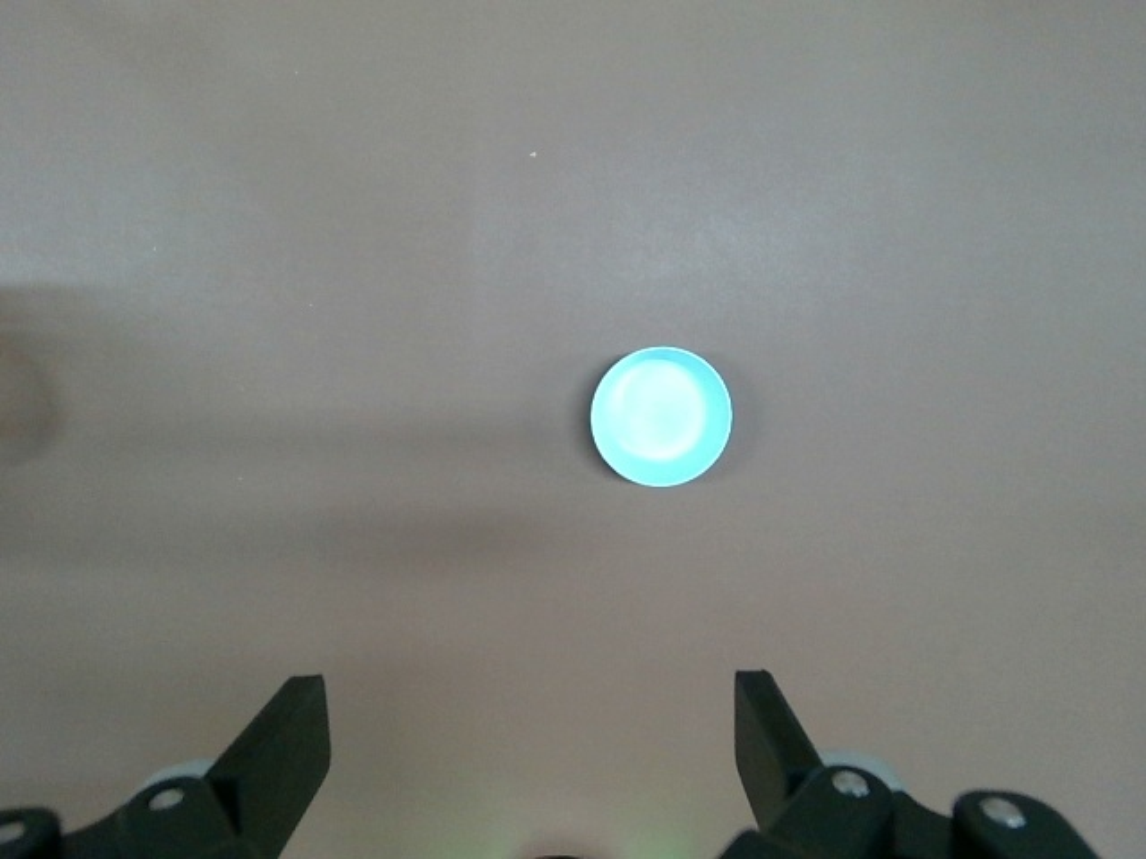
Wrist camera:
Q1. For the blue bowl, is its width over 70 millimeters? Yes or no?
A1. yes

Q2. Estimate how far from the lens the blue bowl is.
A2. 604 millimeters

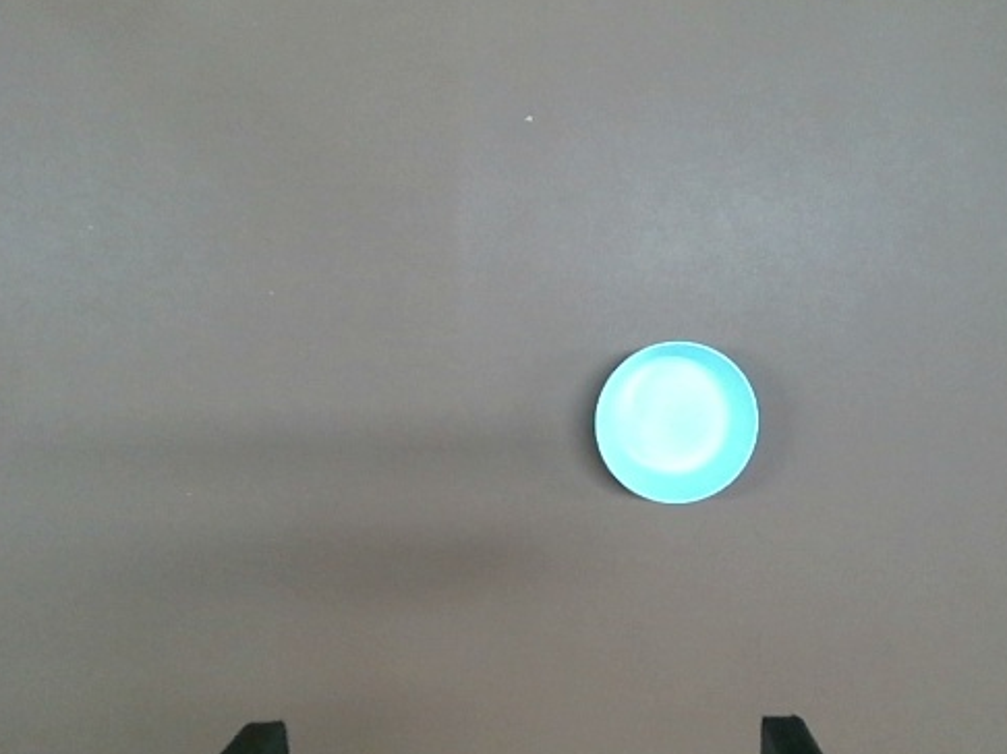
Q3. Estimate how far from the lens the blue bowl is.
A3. 604 millimeters

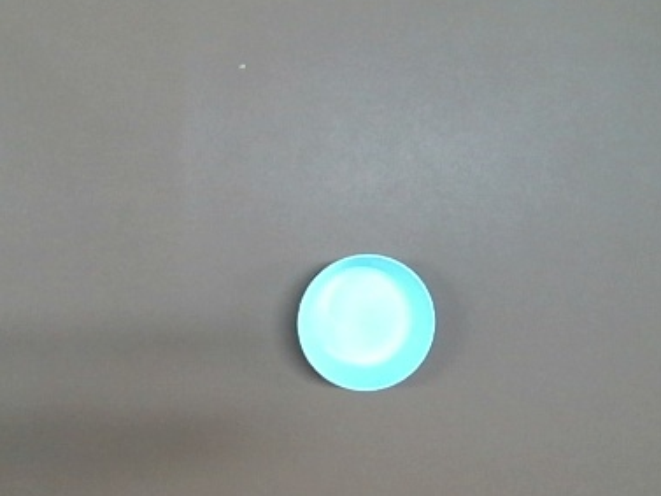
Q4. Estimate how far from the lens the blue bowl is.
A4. 606 millimeters

